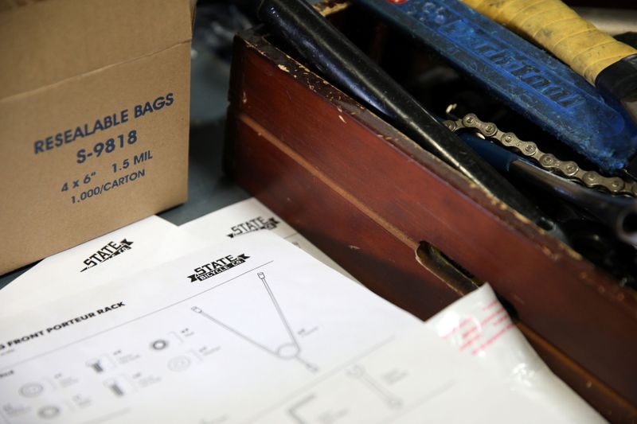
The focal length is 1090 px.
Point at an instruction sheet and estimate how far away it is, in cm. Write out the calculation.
Pixel: (251, 224)
Endpoints: (185, 223), (354, 278)
Apparent span = √((354 − 185)² + (278 − 223)²) = 178 px
Real span ≈ 11.5 cm
Distance = focal length × real span ÷ apparent span = 1090 × 11.5 ÷ 178 = 70.4 cm
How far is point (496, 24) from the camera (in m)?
0.691
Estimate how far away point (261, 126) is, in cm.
69.0
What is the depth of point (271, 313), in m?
0.609
